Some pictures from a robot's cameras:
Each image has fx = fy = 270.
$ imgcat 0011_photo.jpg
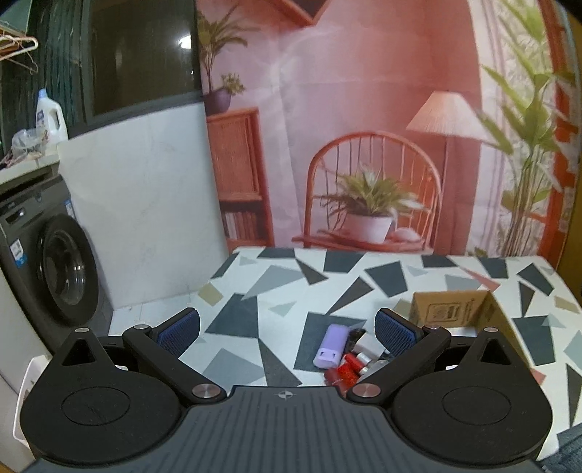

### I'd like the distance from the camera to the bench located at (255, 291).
Close to 59.9cm.

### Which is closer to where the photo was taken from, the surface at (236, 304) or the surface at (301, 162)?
The surface at (236, 304) is the nearer one.

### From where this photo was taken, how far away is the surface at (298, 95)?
It's about 66.1cm away.

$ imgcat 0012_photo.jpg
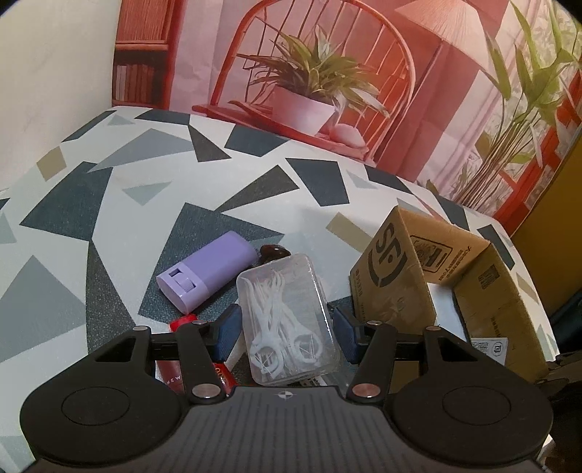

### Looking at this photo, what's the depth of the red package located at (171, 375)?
I'd estimate 14.1cm.

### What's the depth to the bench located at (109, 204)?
24.7cm, roughly.

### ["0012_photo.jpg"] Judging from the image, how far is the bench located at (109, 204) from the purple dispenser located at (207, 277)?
About 15.4cm apart.

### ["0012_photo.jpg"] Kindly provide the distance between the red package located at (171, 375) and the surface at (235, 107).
approx 56.1cm

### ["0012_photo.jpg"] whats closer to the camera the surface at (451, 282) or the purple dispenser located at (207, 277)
The purple dispenser located at (207, 277), it seems.

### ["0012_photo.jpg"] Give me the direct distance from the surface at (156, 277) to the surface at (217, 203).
The distance is about 13.0cm.

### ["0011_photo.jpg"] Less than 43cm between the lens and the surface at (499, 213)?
No

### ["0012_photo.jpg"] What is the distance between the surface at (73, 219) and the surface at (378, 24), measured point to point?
The distance is about 57.7cm.

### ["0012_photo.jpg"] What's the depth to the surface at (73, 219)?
21.7cm or so.

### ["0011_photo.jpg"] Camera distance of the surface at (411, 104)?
Close to 56.9cm.

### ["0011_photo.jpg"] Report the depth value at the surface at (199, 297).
About 59.1cm.

